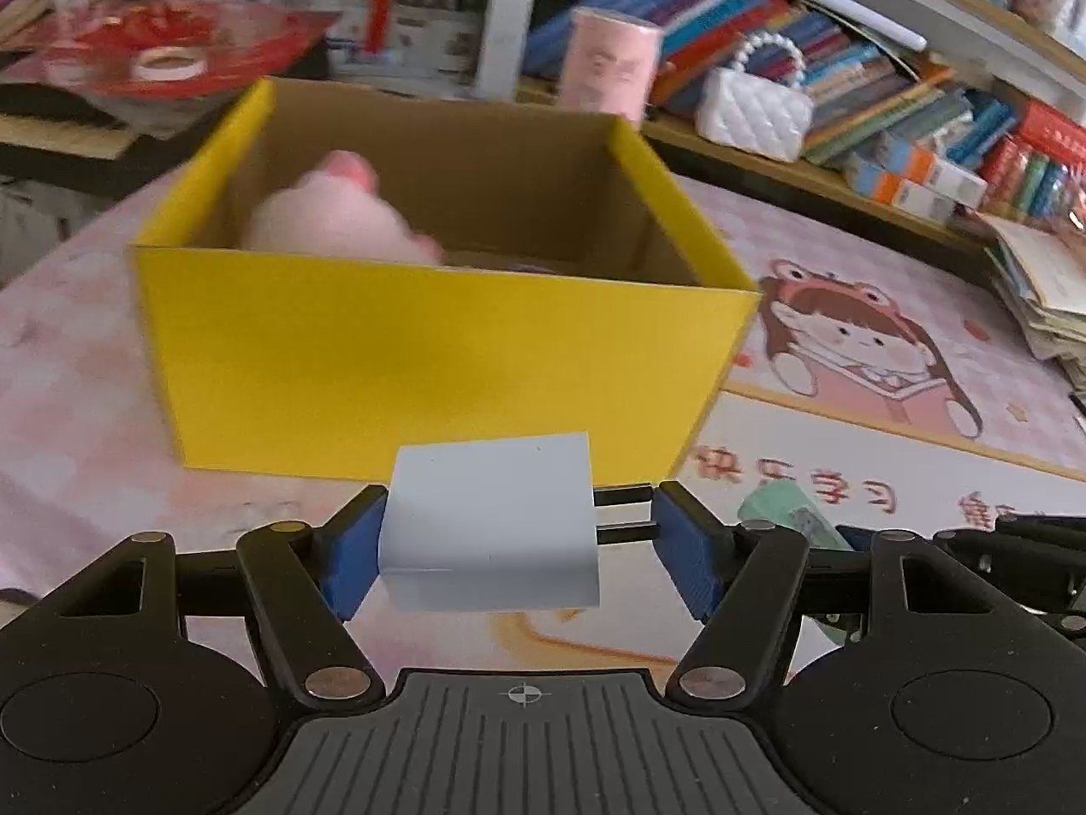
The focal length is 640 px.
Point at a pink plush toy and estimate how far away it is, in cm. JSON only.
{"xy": [337, 217], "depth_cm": 23.9}
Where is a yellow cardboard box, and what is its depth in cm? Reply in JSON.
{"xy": [423, 368], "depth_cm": 24.0}
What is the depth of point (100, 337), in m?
0.309
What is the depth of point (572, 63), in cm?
54.5
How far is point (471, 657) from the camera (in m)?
0.225
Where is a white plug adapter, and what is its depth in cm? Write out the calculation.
Location: (490, 505)
Edges: (481, 441), (491, 612)
Size in pixels = sqrt((491 - 481)**2 + (612 - 441)**2) = 171 px
Actual size ~ 4.0 cm
Depth = focal length * actual size / size in pixels = 640 * 4.0 / 171 = 15.0 cm
